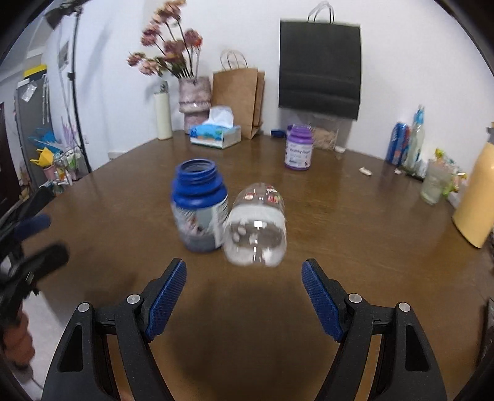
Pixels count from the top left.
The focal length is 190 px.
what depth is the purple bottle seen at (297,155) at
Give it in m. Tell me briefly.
The purple bottle seen at (297,155) sits 0.398 meters from the camera.
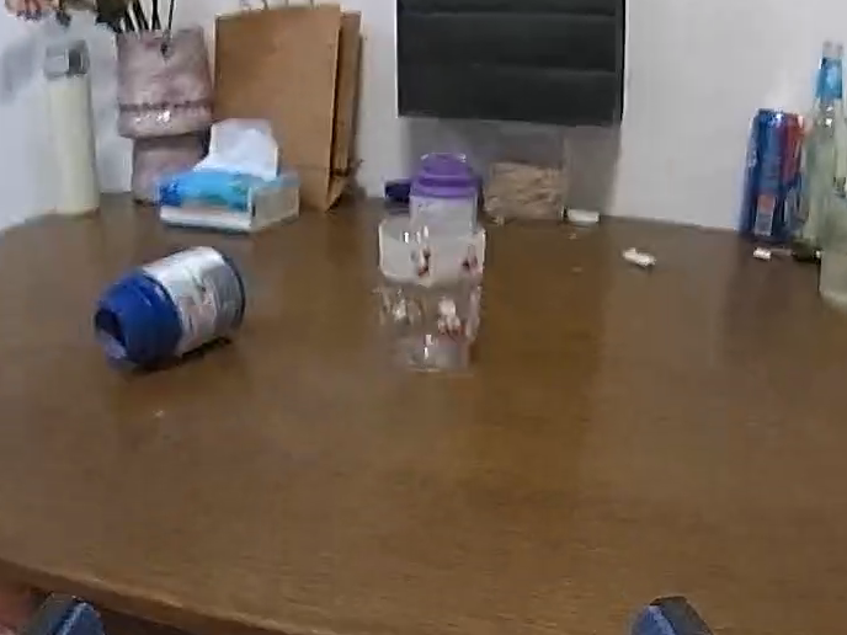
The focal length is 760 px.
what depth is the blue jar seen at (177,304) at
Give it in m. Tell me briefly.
The blue jar seen at (177,304) sits 0.480 meters from the camera.
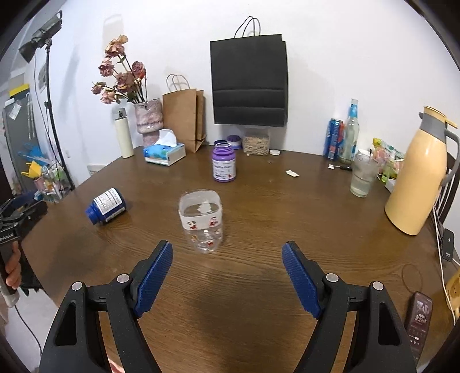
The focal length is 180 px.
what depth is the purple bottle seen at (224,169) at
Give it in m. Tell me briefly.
The purple bottle seen at (224,169) sits 0.463 meters from the camera.
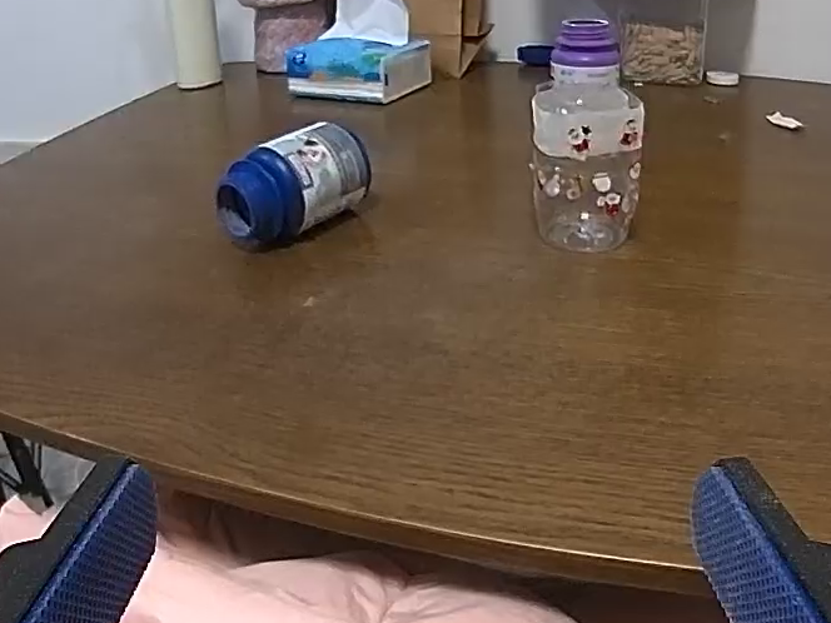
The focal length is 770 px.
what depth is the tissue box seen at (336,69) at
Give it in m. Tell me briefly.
The tissue box seen at (336,69) sits 0.816 meters from the camera.
